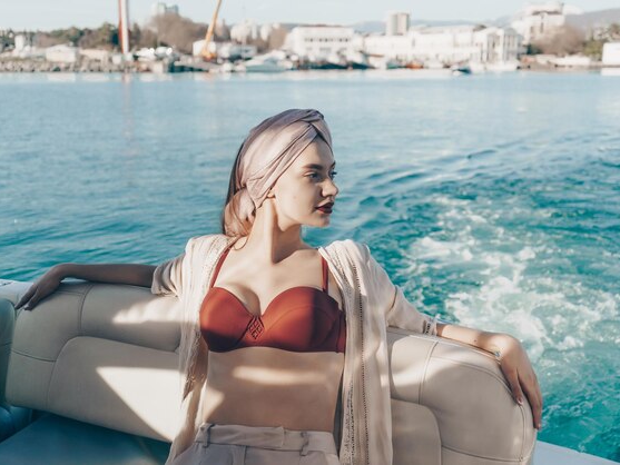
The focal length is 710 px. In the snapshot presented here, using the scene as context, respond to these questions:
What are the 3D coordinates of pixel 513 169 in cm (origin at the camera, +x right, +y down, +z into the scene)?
(319, -98, 1113)

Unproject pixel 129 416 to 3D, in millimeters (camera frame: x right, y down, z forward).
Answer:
(-490, 500, 1931)

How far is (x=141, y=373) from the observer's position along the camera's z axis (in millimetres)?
1912

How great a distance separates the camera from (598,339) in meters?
4.24

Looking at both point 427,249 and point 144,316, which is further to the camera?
point 427,249

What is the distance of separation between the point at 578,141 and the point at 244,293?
14169mm

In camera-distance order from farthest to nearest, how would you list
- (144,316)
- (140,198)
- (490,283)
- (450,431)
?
(140,198) > (490,283) > (144,316) > (450,431)

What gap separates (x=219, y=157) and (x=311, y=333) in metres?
12.9

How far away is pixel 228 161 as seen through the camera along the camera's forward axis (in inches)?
535

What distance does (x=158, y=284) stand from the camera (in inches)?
72.3

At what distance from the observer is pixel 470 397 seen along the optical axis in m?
1.51

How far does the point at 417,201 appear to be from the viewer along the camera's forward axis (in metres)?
8.57

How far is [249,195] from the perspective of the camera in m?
1.70

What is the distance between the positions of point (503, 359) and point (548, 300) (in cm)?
360

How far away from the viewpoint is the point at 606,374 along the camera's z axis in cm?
375

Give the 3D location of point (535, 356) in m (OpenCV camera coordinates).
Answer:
(1.27, 0.70, 3.99)

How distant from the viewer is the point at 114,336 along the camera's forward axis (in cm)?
193

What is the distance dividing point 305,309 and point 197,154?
13.3 metres

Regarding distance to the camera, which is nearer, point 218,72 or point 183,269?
point 183,269

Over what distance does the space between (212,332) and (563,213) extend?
6.45 metres

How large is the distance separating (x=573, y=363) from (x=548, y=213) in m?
3.75

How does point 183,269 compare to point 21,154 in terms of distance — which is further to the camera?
point 21,154

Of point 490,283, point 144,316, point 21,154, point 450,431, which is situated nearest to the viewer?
point 450,431
